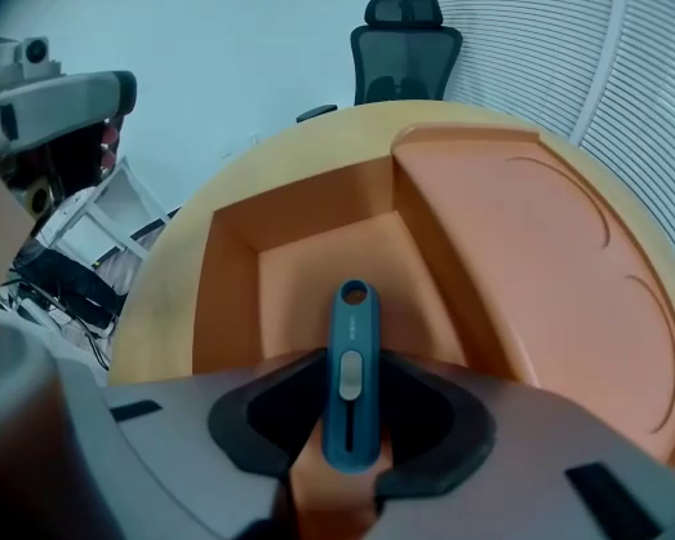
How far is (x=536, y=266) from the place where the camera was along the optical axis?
0.061 meters

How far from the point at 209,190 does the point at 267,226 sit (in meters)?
0.207

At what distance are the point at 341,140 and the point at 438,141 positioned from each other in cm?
21.3

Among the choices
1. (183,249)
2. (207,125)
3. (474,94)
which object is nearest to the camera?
(183,249)

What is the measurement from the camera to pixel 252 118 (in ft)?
3.789

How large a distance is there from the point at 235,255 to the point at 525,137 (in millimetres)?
253

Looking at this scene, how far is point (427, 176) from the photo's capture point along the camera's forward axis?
97 mm

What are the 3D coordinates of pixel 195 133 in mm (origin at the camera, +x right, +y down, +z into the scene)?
(-1094, -985, 1109)

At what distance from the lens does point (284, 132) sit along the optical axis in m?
0.329

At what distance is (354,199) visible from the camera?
0.141 metres

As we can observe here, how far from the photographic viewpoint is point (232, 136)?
4.016ft

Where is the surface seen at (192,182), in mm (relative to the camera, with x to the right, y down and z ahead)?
(-1283, -732, 1428)

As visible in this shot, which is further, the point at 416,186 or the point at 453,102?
the point at 453,102

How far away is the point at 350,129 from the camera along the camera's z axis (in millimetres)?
291

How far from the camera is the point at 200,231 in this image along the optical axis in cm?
21.6

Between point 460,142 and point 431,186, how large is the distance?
6.0 cm

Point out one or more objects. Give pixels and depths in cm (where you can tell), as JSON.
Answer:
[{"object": "dark blue utility knife", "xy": [350, 371], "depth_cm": 8.8}, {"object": "tray floor", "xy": [323, 269]}]

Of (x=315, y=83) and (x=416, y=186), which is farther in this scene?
(x=315, y=83)
